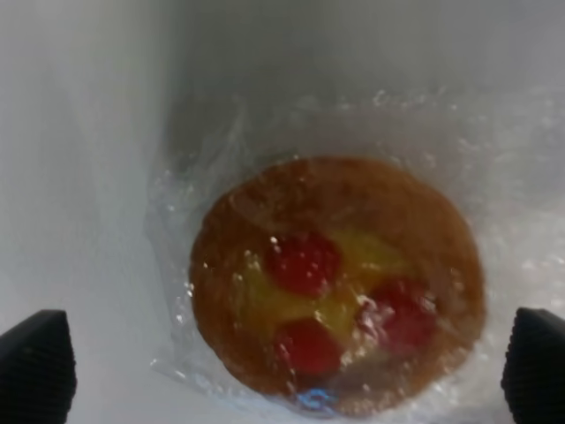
Question: Give me the direct distance from the tart at 340,286 to the spot at pixel 503,287.
(A) 2 inches
(B) 1 inch
Answer: A

Question: Is the tart at 340,286 nearer the camera than the spot at pixel 485,400 is?
(A) Yes
(B) No
Answer: A

Question: How far back from the lens is the spot at pixel 397,383?
(A) 5 inches
(B) 4 inches
Answer: A

Question: Any idea how far the spot at pixel 397,383 is from the spot at pixel 485,400?
(A) 4 inches
(B) 2 inches
(C) 1 inch
Answer: B

Question: Could you work out the distance between the spot at pixel 88,78 and the spot at pixel 327,329?
(A) 2 inches
(B) 3 inches
Answer: B

Question: Give me the range from the camera to the spot at pixel 88,78.
(A) 5 inches
(B) 23 inches
(C) 11 inches
(D) 3 inches
Answer: A

Question: Find the depth of the spot at pixel 165,272.
(A) 3 inches
(B) 9 inches
(C) 6 inches
(D) 4 inches
Answer: C

Question: Relative to the camera, is the spot at pixel 327,329 nearer than the spot at pixel 503,287?
(A) No
(B) Yes
Answer: B

